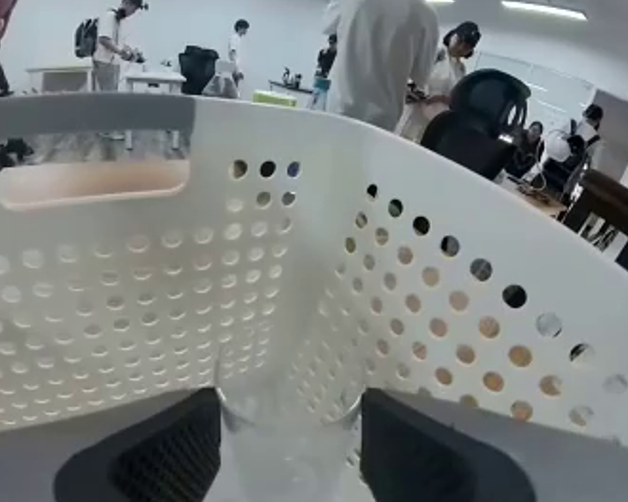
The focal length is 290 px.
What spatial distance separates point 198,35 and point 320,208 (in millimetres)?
6007

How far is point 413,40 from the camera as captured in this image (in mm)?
1007

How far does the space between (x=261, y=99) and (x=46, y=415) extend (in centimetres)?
59.3

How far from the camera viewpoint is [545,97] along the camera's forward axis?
3537 millimetres

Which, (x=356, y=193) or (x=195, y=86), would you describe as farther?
(x=195, y=86)

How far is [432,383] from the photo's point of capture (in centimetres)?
12.6

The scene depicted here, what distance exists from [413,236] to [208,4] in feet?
20.22

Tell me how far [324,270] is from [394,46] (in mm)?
1225

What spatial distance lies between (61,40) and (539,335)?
586.4 centimetres

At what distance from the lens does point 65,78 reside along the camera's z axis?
3.26 m

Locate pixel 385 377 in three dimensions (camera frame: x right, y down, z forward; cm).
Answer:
(3.9, 6.9, 14.9)

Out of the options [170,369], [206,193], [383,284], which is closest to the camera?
[206,193]

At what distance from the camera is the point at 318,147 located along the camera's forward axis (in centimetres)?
14.6

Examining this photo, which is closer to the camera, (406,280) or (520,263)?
(520,263)

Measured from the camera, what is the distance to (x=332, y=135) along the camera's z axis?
0.15 meters

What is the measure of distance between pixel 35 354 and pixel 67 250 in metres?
0.07

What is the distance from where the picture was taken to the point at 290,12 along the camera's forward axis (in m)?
4.66

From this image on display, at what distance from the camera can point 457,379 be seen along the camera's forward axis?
11.6 centimetres

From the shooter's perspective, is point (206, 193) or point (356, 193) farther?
point (356, 193)

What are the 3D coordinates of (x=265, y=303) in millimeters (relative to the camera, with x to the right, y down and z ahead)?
(-32, 35, 188)

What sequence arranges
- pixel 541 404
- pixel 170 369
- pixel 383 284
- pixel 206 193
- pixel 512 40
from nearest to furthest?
pixel 541 404, pixel 206 193, pixel 383 284, pixel 170 369, pixel 512 40

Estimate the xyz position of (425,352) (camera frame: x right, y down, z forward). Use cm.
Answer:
(5.3, 4.8, 12.9)

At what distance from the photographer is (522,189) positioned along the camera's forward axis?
144.2cm
